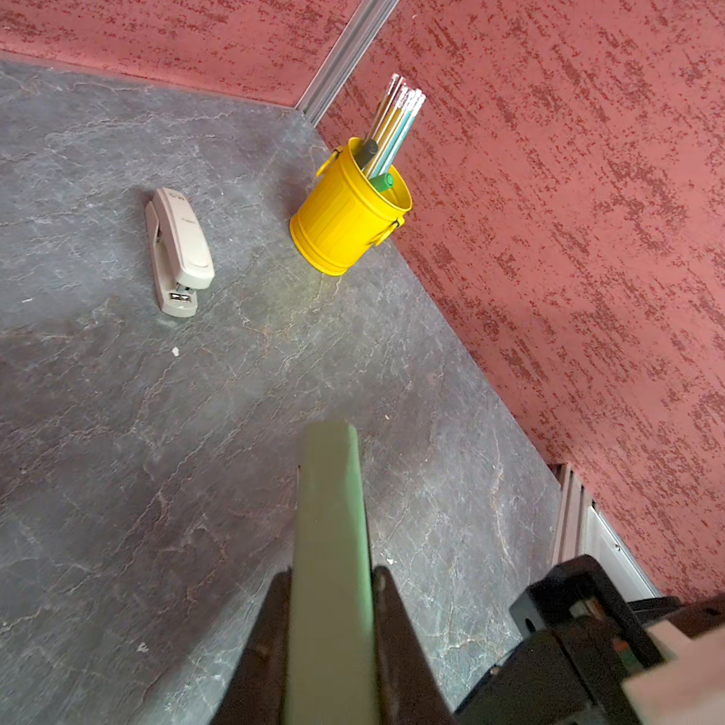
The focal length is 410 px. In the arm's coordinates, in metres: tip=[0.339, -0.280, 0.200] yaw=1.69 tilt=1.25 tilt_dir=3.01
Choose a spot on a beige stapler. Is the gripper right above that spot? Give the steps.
Beige stapler: at (178, 248)
Where the gripper would land: (329, 590)
Offset right in the picture ≈ -0.042 m
Offset up in the picture ≈ 0.240 m
Picture right, in the arm's axes = (cos(yaw), sin(yaw)) = (cos(1.69), sin(1.69)) = (-0.119, 0.993)
Picture up, in the arm's axes = (-sin(yaw), cos(yaw)) = (-0.993, -0.119)
Move = offset right × picture right + offset up × picture up = -0.042 × (-0.119, 0.993) + 0.240 × (-0.993, -0.119) = (-0.233, -0.070) m
Goal = tip + move = (0.339, -0.280) + (-0.233, -0.070) = (0.106, -0.350) m
Distance to move = √((-0.233)² + (-0.070)²) = 0.243 m
Lined up (within 0.02 m)? 0.243 ≥ 0.02, so no
